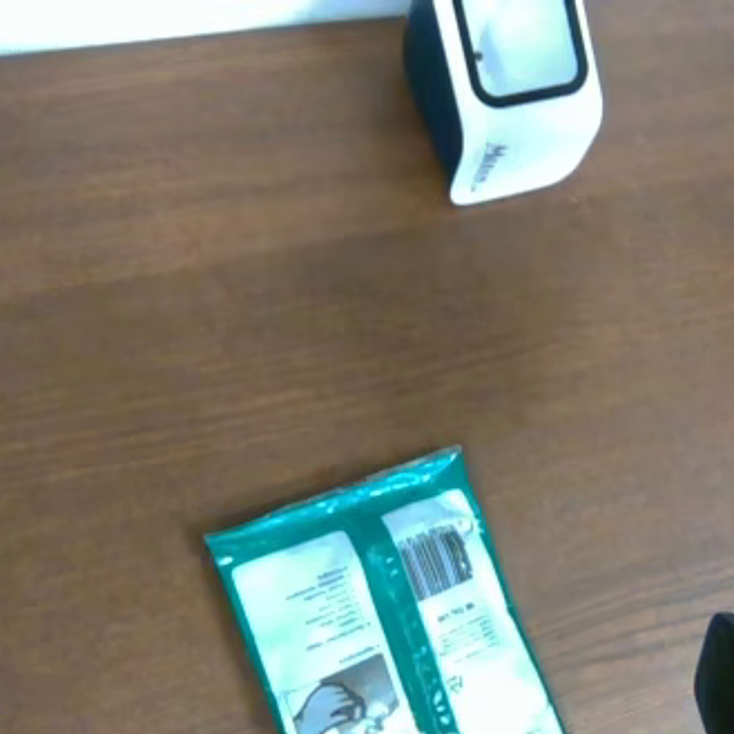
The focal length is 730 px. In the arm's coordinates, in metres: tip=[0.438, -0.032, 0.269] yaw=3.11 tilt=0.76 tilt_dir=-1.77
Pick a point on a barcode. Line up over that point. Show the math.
Barcode: pixel (436, 554)
Where the gripper would land: (253, 629)
Offset right in the picture ≈ 0.091 m
Offset up in the picture ≈ 0.038 m
Picture right, in the arm's axes = (cos(yaw), sin(yaw)) = (cos(3.11), sin(3.11)) = (-1.000, 0.032)
Picture up, in the arm's axes = (-sin(yaw), cos(yaw)) = (-0.032, -1.000)
Move = offset right × picture right + offset up × picture up = 0.091 × (-1.000, 0.032) + 0.038 × (-0.032, -1.000) = (-0.092, -0.035) m
New position = tip + move = (0.438, -0.032) + (-0.092, -0.035) = (0.346, -0.067) m
Distance to move = √((-0.092)² + (-0.035)²) = 0.098 m
Lined up to begin with (within 0.02 m)? 0.098 ≥ 0.02, so no
